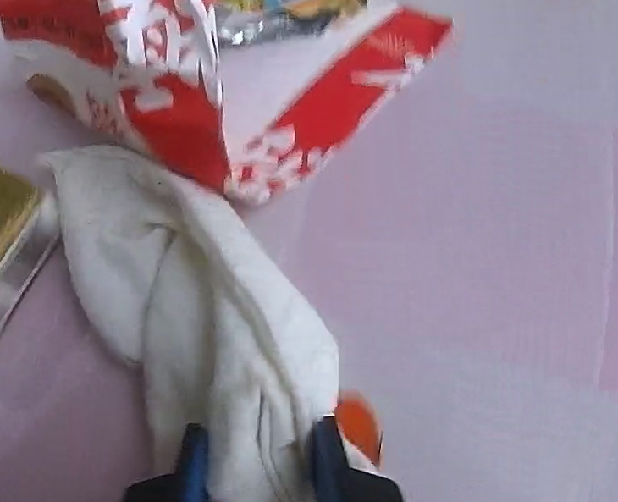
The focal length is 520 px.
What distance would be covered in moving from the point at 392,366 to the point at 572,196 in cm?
8.0

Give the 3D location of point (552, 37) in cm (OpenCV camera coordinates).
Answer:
(10.0, -8.9, 18.4)

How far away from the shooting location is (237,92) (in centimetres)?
19.5

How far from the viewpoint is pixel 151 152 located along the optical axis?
15.2cm

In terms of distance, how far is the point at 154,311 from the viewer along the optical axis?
0.13 meters

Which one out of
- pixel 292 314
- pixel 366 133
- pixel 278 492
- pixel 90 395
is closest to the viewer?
pixel 278 492

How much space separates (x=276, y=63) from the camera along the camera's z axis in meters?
0.20

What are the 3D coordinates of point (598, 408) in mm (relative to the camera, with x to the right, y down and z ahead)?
(78, 39, 118)

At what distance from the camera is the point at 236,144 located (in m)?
0.18

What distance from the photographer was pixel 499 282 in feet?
0.46

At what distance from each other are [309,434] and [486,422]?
49mm

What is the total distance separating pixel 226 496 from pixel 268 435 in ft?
0.05

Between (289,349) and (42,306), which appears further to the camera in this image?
(42,306)

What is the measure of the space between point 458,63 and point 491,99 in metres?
0.02

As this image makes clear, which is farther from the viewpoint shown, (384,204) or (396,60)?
(396,60)

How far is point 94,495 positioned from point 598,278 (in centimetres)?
16.1

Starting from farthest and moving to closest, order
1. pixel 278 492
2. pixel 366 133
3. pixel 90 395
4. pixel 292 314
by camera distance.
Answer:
pixel 366 133 > pixel 90 395 > pixel 292 314 > pixel 278 492

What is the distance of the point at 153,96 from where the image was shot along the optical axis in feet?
0.45

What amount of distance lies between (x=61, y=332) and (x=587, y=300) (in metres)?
0.17

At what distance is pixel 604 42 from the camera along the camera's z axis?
179 mm

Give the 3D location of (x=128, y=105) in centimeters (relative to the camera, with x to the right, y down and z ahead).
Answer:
(-5.1, -4.3, 14.0)

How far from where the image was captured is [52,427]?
0.469ft

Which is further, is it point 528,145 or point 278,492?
point 528,145
